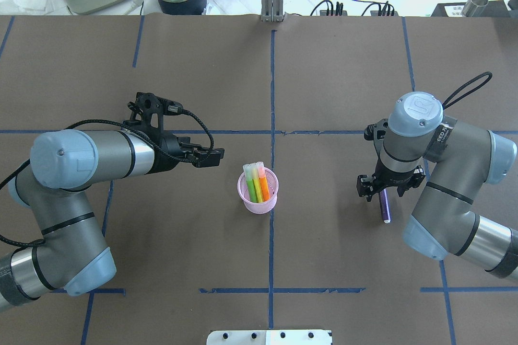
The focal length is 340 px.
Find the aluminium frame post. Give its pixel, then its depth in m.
(271, 10), 0.994 m
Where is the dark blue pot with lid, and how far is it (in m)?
(169, 6), 1.111 m
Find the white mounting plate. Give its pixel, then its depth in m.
(216, 337), 0.710 m
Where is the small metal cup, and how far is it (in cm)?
(471, 8), 107.6 cm
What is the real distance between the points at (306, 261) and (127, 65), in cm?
74.7
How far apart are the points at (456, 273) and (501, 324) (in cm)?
13.4
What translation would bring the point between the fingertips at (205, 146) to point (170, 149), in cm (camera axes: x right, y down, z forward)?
-2.7, 1.6, -14.2
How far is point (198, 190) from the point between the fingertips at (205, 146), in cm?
16.4
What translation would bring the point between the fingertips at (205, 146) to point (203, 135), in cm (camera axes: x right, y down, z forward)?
-4.2, -4.3, 16.7
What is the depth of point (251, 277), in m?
0.765
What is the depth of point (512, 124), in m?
0.908
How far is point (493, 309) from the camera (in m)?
0.747
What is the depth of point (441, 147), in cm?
53.5
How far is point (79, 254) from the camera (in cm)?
49.7
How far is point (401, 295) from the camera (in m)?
0.756
